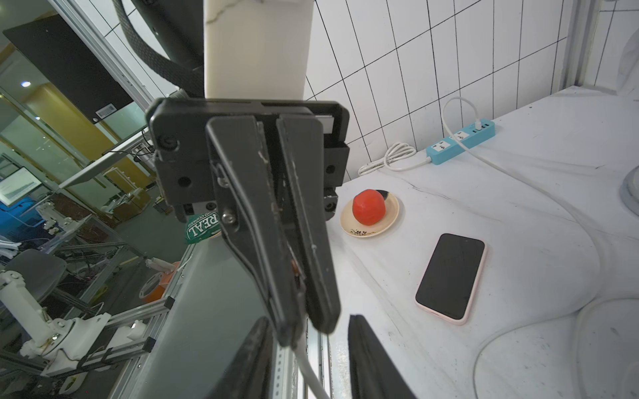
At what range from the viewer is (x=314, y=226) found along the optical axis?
0.084m

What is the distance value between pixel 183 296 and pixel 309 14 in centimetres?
82.0

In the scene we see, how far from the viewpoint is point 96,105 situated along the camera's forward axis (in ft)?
2.465

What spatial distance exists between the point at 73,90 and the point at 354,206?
94.9 centimetres

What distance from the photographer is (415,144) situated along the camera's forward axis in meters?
0.719

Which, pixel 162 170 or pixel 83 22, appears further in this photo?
pixel 83 22

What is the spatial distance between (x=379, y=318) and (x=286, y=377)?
197 millimetres

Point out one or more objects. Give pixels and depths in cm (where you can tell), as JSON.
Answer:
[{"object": "white table", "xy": [516, 266], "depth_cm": 36.0}, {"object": "red fruit", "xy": [370, 214], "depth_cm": 53.8}, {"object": "white charging cable", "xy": [311, 372]}]

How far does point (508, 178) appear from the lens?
0.480 meters

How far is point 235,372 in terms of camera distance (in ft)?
0.212

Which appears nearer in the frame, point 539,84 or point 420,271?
point 420,271

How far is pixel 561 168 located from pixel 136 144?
1.162 meters

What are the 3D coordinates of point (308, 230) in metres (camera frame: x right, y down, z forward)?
(-0.002, 0.011, 0.083)

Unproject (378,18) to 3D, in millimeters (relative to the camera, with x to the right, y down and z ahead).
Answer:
(161, -410, 542)

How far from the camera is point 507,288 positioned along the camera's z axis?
0.345 m

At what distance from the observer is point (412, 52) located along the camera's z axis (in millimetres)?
581

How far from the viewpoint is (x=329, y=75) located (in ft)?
2.002

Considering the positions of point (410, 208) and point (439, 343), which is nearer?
point (439, 343)
